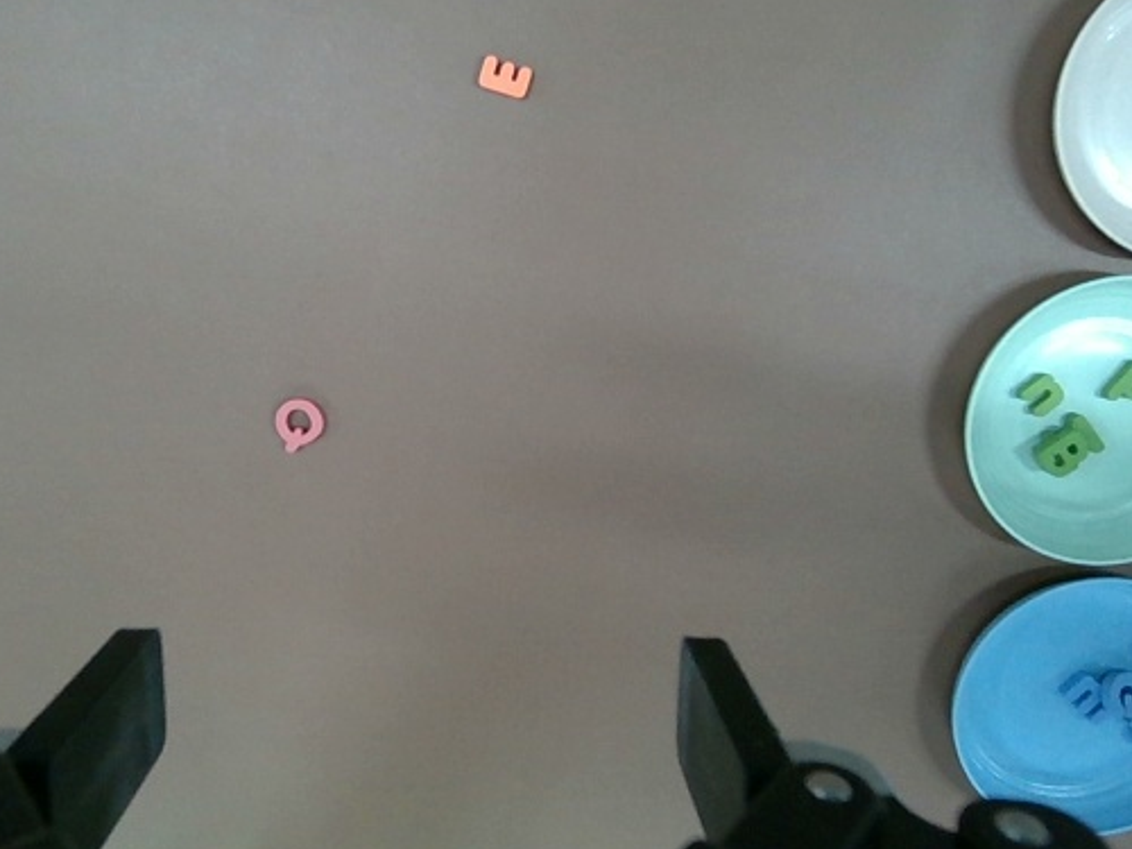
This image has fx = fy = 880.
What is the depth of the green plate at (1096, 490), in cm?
60.3
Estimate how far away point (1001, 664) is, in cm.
61.9
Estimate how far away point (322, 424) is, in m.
0.612
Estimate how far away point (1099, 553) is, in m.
0.596
